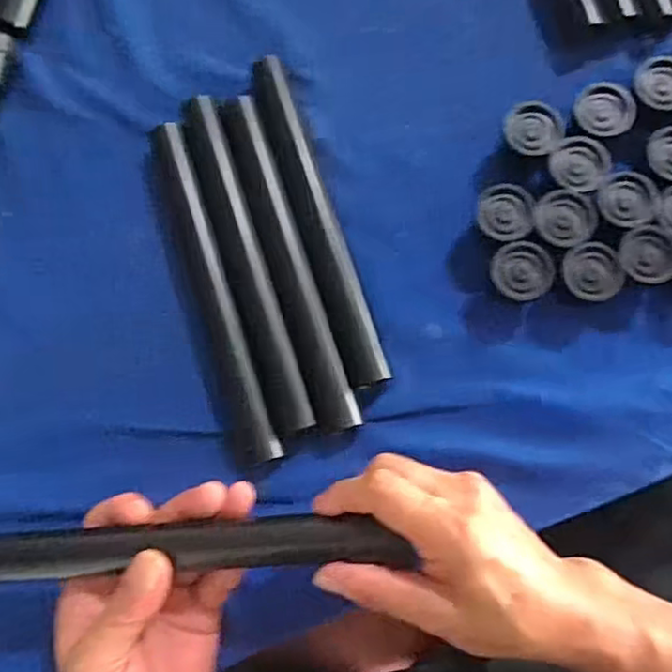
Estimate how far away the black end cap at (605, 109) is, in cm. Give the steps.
Edges: (572, 109), (637, 109)
Actual span ≈ 4.0 cm
Apparent span = 637 - 572 = 65 px
Focal length ≈ 660 px
Distance from the camera = focal length × actual span / apparent span = 660 × 4.0 / 65 = 40.6 cm
